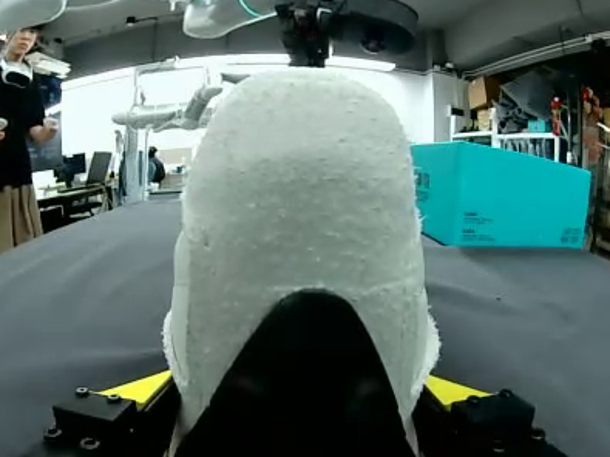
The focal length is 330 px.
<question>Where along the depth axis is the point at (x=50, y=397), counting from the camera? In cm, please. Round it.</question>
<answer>about 10 centimeters</answer>
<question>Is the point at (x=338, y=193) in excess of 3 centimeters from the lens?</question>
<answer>yes</answer>
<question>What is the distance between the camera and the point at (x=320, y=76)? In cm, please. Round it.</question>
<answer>about 8 centimeters</answer>
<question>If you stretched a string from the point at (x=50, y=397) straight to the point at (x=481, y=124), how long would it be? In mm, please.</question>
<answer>about 5189 millimeters</answer>
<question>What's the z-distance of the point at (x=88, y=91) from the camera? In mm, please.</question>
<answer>about 4121 millimeters</answer>
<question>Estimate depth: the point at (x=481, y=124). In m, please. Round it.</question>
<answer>about 4.18 meters</answer>
